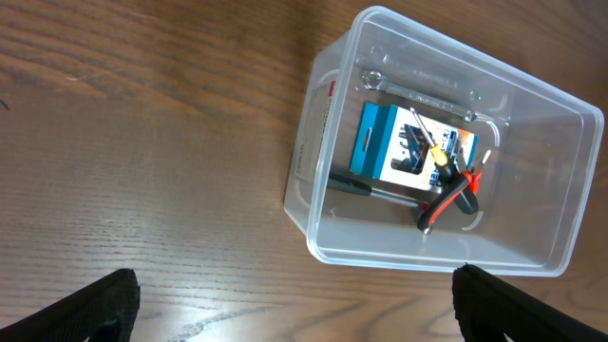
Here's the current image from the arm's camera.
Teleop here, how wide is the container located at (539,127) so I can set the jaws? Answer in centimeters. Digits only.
18.6
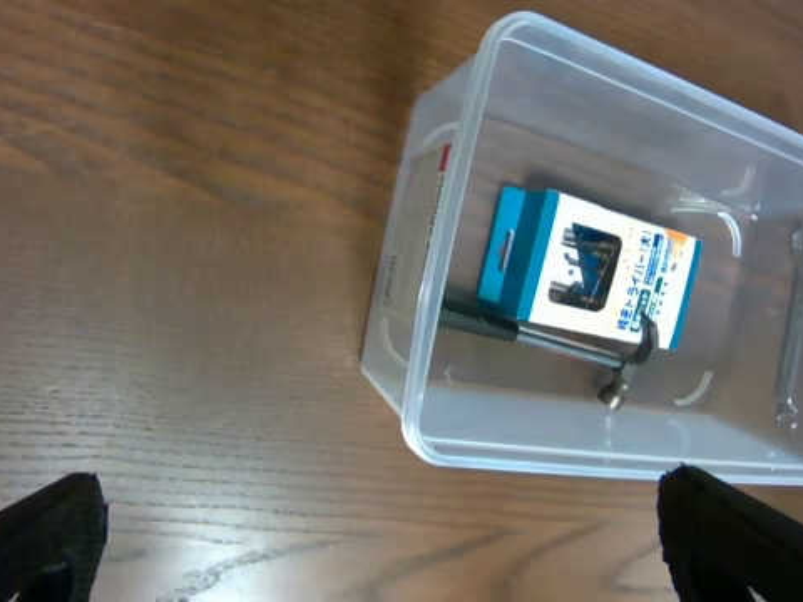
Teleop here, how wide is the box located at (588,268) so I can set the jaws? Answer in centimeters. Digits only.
7.5
